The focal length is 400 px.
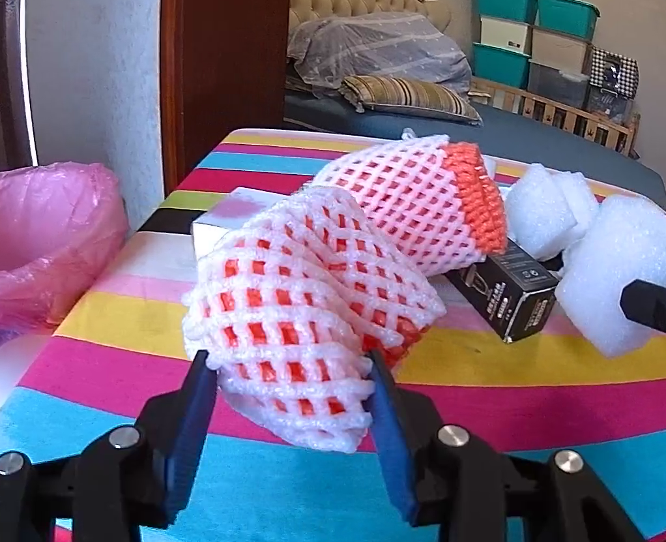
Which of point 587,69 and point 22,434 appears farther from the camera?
point 587,69

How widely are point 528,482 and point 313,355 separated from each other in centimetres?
6.3

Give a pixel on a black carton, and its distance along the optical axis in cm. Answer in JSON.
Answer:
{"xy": [513, 290], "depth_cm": 22.2}

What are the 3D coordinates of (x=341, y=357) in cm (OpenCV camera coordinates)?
(0.2, 2.3, 10.5)

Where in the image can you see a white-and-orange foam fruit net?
[305,316]

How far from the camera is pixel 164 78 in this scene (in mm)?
656

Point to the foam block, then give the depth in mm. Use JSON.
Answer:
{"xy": [624, 277], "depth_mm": 151}

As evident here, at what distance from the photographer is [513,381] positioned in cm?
20.7

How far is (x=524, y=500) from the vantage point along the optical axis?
0.068 m

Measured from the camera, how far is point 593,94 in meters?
2.644

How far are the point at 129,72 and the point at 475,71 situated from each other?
343.2 cm

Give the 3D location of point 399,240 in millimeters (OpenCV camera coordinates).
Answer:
(39, -17, 233)

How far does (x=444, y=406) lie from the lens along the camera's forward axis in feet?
0.625

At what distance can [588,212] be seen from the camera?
263 millimetres

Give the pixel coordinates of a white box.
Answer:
(220, 225)

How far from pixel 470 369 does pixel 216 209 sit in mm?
195

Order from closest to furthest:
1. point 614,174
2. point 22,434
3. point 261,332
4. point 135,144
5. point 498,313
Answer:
point 261,332
point 22,434
point 498,313
point 135,144
point 614,174

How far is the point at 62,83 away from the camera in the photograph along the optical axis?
1089mm

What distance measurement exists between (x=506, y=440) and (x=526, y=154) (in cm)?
136.1

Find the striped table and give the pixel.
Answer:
(357,460)

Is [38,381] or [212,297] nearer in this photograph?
[212,297]

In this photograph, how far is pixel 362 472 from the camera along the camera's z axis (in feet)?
0.512
